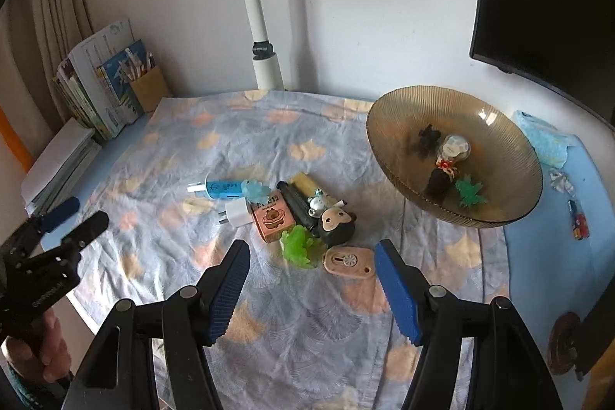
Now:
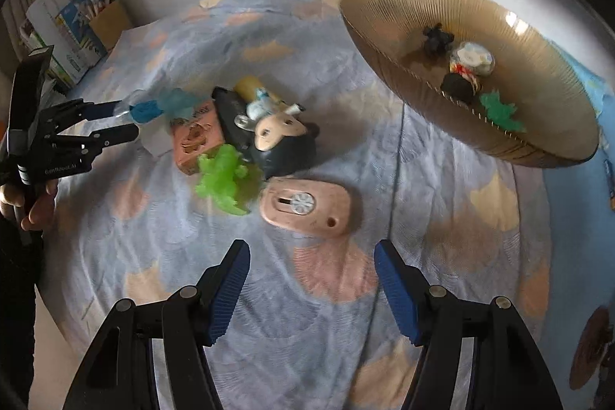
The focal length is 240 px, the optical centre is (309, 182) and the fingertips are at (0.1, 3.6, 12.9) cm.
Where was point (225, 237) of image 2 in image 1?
[299, 282]
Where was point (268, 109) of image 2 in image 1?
[325, 204]
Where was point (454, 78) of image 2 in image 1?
[438, 172]
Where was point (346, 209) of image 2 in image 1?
[374, 262]
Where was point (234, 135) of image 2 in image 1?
[303, 219]
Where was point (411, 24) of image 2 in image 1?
[411, 126]
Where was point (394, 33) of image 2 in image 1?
[398, 135]
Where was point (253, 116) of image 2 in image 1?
[316, 208]
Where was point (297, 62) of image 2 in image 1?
[331, 162]
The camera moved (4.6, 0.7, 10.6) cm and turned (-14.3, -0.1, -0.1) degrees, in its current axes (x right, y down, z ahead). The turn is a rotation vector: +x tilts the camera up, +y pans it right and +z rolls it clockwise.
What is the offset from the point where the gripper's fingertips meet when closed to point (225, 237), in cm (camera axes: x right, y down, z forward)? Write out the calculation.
Match in image 1: (299, 282)
Lens distortion: too large to triangulate
Depth ~ 14.8 cm
Right of the camera ~ -5.6 cm
Down from the camera ~ 3.6 cm
Offset = (right, down, depth) - fingertips = (-5.6, 3.6, 14.8) - (0.1, 3.6, 12.9) = (-5.7, 0.0, 1.9) cm
Between the fingers? no
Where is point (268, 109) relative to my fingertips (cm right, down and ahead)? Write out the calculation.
Match in image 1: (325, 204)
Lens distortion: small
With the camera's turn undone = (325, 204) rotated by (14.3, 0.1, 0.1) degrees = (326, 144)
Shift in x = 326 - 268 = 58 px
Pixels from centre = 326 - 309 = 17 px
Depth = (focal length * move right - pixels from centre * move ahead) / shift = (240 * 4.6 - 17 * 10.6) / 58 = (1104 - 180.2) / 58 = 923.8 / 58 = 15.9 cm
Right of the camera ~ -2.9 cm
Down from the camera ~ -5.1 cm
Offset = (right, down, depth) - fingertips = (-2.9, -5.1, 15.9) - (0.1, 3.6, 12.9) = (-3.0, -8.7, 3.0) cm
Between the fingers? no
